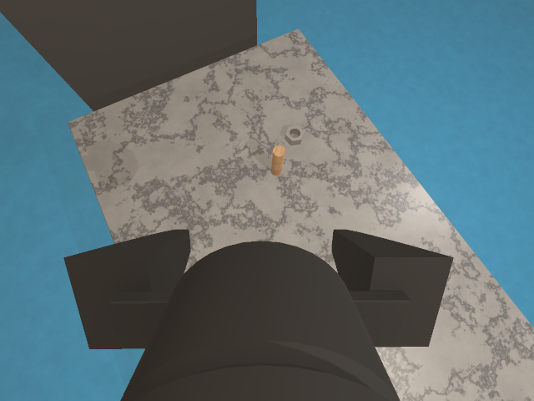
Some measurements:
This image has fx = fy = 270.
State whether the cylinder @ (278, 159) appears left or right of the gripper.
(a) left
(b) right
b
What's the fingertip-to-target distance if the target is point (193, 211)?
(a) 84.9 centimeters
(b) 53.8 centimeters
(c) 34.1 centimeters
c
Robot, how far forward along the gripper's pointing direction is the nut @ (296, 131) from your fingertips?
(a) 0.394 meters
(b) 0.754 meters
a
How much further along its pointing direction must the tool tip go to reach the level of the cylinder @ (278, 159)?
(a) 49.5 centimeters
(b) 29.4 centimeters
b
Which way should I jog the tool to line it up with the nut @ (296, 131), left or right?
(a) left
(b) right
b
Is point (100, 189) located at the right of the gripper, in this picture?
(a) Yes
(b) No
b
